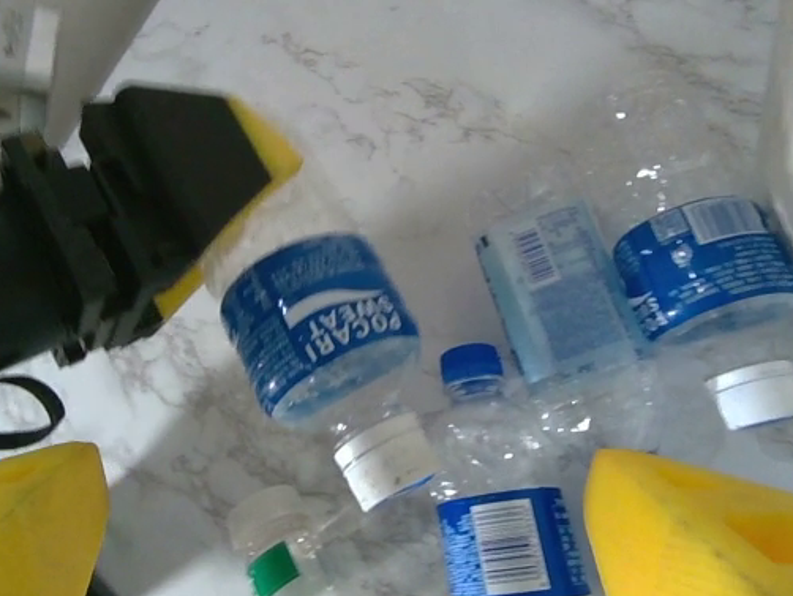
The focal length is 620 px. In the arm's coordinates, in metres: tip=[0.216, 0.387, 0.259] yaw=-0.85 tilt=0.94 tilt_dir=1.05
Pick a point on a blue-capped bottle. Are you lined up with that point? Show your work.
Blue-capped bottle: at (509, 519)
Spot straight below the gripper: (542, 513)
Gap right in the image ≈ -0.013 m
Gap up in the image ≈ -0.002 m
Image right, in the arm's axes = (cos(yaw), sin(yaw)) = (cos(-0.85), sin(-0.85)) = (0.660, -0.751)
Image up, in the arm's axes = (-sin(yaw), cos(yaw)) = (0.751, 0.660)
Move = gap right × image right + gap up × image up = -0.013 × (0.660, -0.751) + (-0.002) × (0.751, 0.660) = (-0.010, 0.008) m
Target = tip + move = (0.216, 0.387) + (-0.010, 0.008) = (0.206, 0.395) m
Distance to move = √((-0.010)² + 0.008²) = 0.013 m
Lined up (within 0.02 m)? 0.013 < 0.02, so yes
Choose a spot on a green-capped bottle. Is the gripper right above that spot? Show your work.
Green-capped bottle: at (267, 574)
Spot straight below the gripper: (542, 513)
Gap right in the image ≈ -0.132 m
Gap up in the image ≈ -0.026 m
Image right, in the arm's axes = (cos(yaw), sin(yaw)) = (cos(-0.85), sin(-0.85)) = (0.660, -0.751)
Image up, in the arm's axes = (-sin(yaw), cos(yaw)) = (0.751, 0.660)
Move = gap right × image right + gap up × image up = -0.132 × (0.660, -0.751) + (-0.026) × (0.751, 0.660) = (-0.107, 0.082) m
Target = tip + move = (0.216, 0.387) + (-0.107, 0.082) = (0.109, 0.469) m
Distance to move = √((-0.107)² + 0.082²) = 0.135 m
Lined up (within 0.02 m)? 0.135 ≥ 0.02, so no
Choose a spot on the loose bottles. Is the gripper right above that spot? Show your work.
Loose bottles: at (548, 313)
Spot straight below the gripper: (542, 513)
Gap right in the image ≈ 0.015 m
Gap up in the image ≈ 0.080 m
Image right, in the arm's axes = (cos(yaw), sin(yaw)) = (cos(-0.85), sin(-0.85)) = (0.660, -0.751)
Image up, in the arm's axes = (-sin(yaw), cos(yaw)) = (0.751, 0.660)
Move = gap right × image right + gap up × image up = 0.015 × (0.660, -0.751) + 0.080 × (0.751, 0.660) = (0.070, 0.042) m
Target = tip + move = (0.216, 0.387) + (0.070, 0.042) = (0.286, 0.429) m
Distance to move = √(0.070² + 0.042²) = 0.082 m
Lined up (within 0.02 m)? 0.082 ≥ 0.02, so no
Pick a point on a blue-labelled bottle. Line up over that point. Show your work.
Blue-labelled bottle: at (706, 266)
Spot straight below the gripper: (542, 513)
Gap right in the image ≈ 0.078 m
Gap up in the image ≈ 0.089 m
Image right, in the arm's axes = (cos(yaw), sin(yaw)) = (cos(-0.85), sin(-0.85)) = (0.660, -0.751)
Image up, in the arm's axes = (-sin(yaw), cos(yaw)) = (0.751, 0.660)
Move = gap right × image right + gap up × image up = 0.078 × (0.660, -0.751) + 0.089 × (0.751, 0.660) = (0.118, 0.000) m
Target = tip + move = (0.216, 0.387) + (0.118, 0.000) = (0.334, 0.387) m
Distance to move = √(0.118² + 0.000²) = 0.118 m
Lined up already (within 0.02 m)? 0.118 ≥ 0.02, so no
